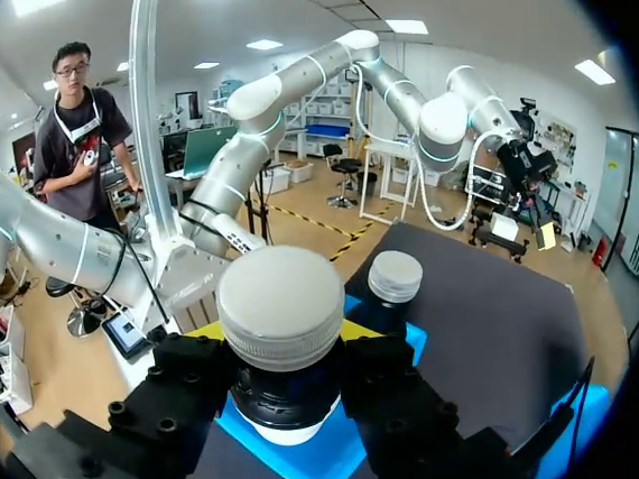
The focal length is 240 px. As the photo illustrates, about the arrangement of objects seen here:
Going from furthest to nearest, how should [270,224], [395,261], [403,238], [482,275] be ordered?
[270,224]
[403,238]
[482,275]
[395,261]

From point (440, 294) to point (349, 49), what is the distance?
637mm

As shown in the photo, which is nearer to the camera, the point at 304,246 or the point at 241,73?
the point at 304,246

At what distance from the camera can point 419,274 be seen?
0.161 metres

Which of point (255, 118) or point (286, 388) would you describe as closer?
point (286, 388)

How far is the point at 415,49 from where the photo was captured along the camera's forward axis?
2917 millimetres

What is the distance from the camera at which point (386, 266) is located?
16.9cm

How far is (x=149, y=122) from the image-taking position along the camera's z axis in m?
0.274

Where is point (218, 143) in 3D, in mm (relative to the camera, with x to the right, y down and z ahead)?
(-505, -491, 1052)

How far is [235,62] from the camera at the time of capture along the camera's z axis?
13.241 ft

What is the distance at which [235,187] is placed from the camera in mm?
509

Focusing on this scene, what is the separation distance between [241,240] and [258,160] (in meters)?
0.203

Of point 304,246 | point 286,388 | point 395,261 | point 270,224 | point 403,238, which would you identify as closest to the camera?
point 286,388

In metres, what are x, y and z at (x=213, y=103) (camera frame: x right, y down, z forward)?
(-1.451, -1.930, 2.709)

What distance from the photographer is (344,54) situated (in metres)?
0.491

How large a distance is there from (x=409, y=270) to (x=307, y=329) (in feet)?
0.395

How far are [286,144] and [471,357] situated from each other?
4.611 metres

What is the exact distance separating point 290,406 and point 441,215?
2.947 m

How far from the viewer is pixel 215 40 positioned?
3027 mm

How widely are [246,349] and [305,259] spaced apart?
0.037m

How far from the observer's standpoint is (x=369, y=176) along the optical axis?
2756mm

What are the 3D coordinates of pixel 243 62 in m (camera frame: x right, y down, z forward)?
(-1.596, -4.029, 4.064)
